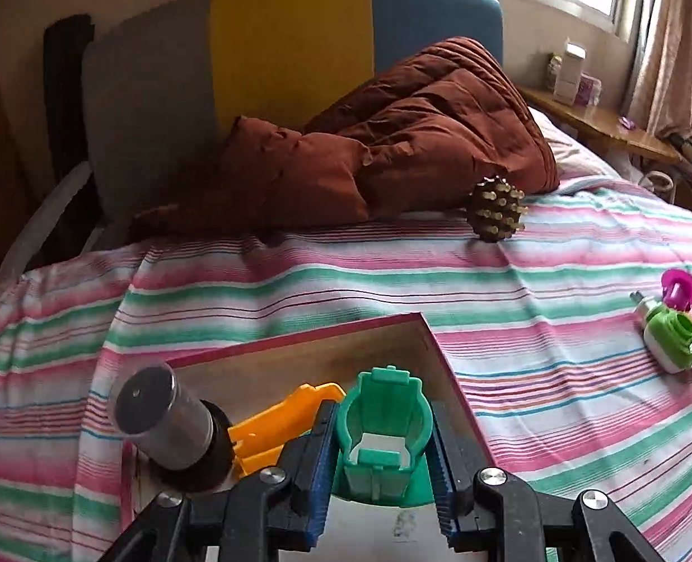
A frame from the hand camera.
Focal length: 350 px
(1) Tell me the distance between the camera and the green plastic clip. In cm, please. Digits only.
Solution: 11.6
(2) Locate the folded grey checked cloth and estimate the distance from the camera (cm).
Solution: No folded grey checked cloth in this image
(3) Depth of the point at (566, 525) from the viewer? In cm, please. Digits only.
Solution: 5.0
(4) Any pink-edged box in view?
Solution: Yes
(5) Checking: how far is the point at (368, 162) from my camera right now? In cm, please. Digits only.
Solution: 33.1
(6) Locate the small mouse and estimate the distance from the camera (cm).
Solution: Not in the image
